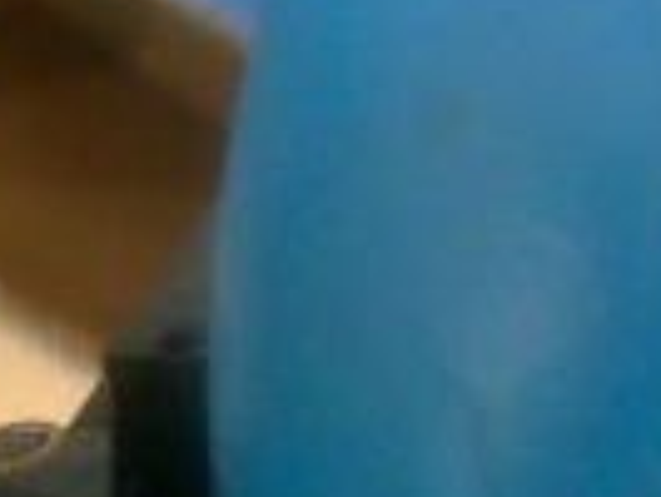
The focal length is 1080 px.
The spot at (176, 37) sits 0.400 meters from the camera.
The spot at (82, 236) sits 0.313 meters from the camera.
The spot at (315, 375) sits 0.071 meters from the camera.
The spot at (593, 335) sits 0.064 meters from the camera.
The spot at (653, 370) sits 0.063 meters from the camera.
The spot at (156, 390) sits 0.083 meters from the camera.
